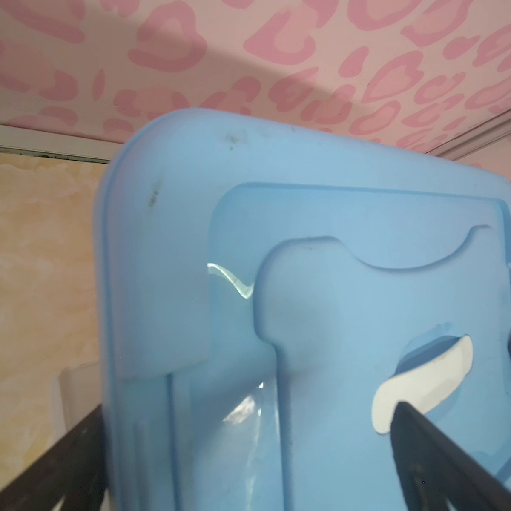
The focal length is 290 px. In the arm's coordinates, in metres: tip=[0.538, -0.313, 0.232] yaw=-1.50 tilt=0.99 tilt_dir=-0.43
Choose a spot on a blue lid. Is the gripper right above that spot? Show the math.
Blue lid: at (298, 254)
Spot straight below the gripper: (248, 419)
Gap right in the picture ≈ 0.013 m
Gap up in the picture ≈ 0.052 m
Picture right, in the arm's axes = (cos(yaw), sin(yaw)) = (cos(-1.50), sin(-1.50)) = (0.071, -0.997)
Picture up, in the arm's axes = (-sin(yaw), cos(yaw)) = (0.997, 0.071)
Move = gap right * picture right + gap up * picture up = 0.013 * (0.071, -0.997) + 0.052 * (0.997, 0.071) = (0.053, -0.009) m
New position = tip + move = (0.538, -0.313) + (0.053, -0.009) = (0.591, -0.322) m
Length of the move = sqrt(0.053^2 + (-0.009)^2) = 0.054 m
Lined up (within 0.02 m)? 0.054 >= 0.02, so no
